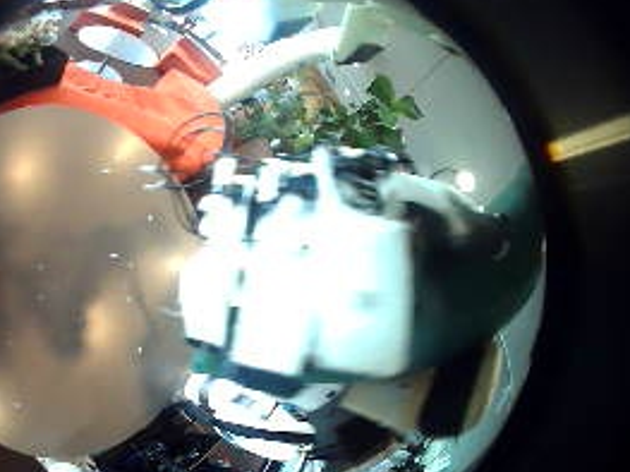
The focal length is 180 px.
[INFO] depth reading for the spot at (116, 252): 22.5 centimeters.
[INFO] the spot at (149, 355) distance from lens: 22.7 centimeters.
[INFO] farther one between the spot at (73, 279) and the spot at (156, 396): The spot at (156, 396).
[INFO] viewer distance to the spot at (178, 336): 33.0 centimeters.
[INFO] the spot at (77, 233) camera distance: 14.1 centimeters.
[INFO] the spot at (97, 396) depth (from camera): 6.7 centimeters.
